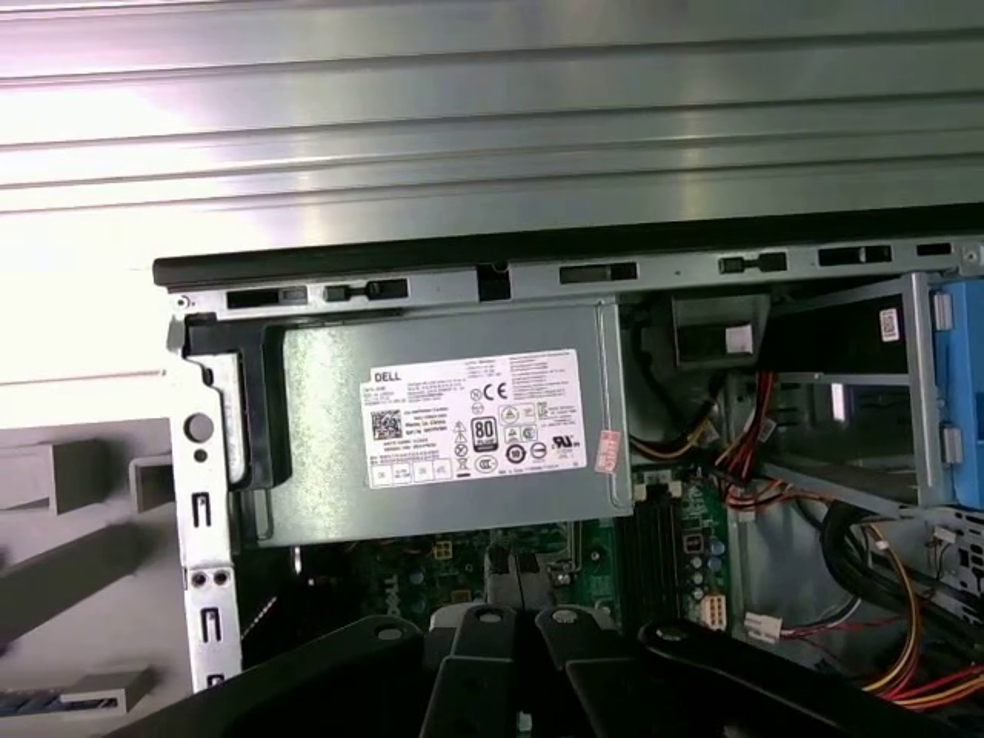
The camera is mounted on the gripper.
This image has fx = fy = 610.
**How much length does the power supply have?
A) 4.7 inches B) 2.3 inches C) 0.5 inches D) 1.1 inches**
A

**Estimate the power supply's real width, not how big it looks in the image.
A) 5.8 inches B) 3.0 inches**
B

